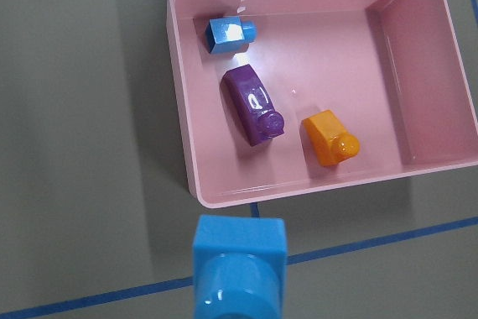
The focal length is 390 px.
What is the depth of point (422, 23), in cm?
48.3
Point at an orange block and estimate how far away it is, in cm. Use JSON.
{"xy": [335, 145], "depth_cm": 45.0}
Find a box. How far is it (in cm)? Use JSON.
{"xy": [355, 42], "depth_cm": 53.2}
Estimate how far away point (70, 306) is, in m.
0.408
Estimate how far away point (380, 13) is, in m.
0.546
